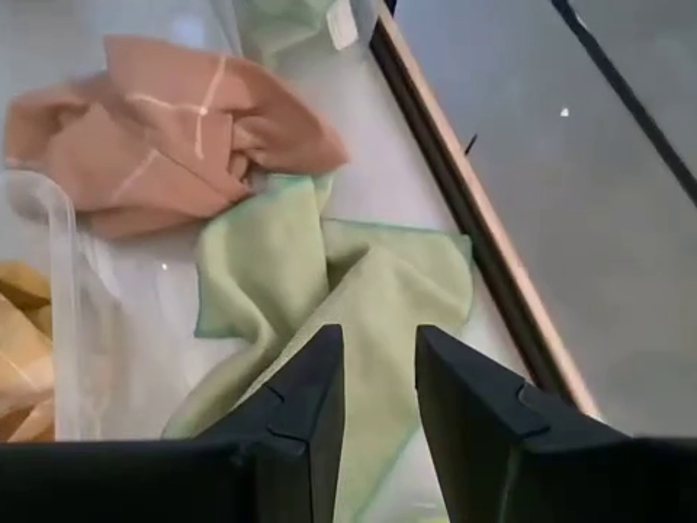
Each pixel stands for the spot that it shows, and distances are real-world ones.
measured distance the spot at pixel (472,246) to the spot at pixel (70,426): 0.359 m
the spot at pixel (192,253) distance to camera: 0.423 m
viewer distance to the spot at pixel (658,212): 1.648 m
